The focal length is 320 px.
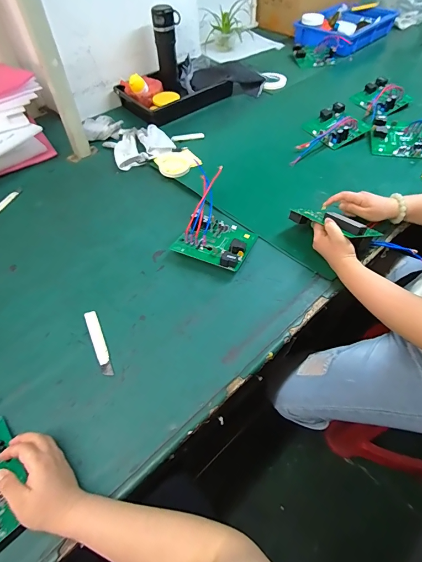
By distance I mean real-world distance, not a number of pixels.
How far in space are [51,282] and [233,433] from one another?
66.3 centimetres

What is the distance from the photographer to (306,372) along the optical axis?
0.72 meters

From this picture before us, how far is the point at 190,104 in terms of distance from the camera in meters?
1.09

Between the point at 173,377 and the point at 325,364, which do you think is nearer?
the point at 173,377

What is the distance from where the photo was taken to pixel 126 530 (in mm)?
379

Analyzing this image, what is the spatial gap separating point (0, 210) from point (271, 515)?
3.921 ft

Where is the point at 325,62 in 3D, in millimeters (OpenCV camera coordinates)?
(475, -907, 1330)

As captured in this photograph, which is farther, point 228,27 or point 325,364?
point 228,27

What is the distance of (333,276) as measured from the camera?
25.86 inches

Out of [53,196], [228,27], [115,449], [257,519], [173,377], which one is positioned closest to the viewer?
[115,449]

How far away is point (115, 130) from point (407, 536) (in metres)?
1.53

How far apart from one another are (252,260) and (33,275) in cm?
48.5

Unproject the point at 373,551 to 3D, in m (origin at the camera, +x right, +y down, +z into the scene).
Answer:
(0.492, 0.821, 0.975)

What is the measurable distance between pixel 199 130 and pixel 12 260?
26.24 inches

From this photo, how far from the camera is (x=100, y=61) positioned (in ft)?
3.50

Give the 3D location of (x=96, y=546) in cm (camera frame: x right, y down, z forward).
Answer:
(-13.2, 30.8, 37.2)

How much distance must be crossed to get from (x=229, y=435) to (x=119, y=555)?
623 mm

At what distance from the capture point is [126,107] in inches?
46.40

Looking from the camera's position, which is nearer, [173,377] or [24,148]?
[173,377]

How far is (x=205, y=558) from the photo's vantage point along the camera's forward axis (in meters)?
0.35

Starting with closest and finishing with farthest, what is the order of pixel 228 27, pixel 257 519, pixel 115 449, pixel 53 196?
pixel 115 449 < pixel 53 196 < pixel 257 519 < pixel 228 27

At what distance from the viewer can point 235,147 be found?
96.6 centimetres

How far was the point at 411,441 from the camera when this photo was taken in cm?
109.9
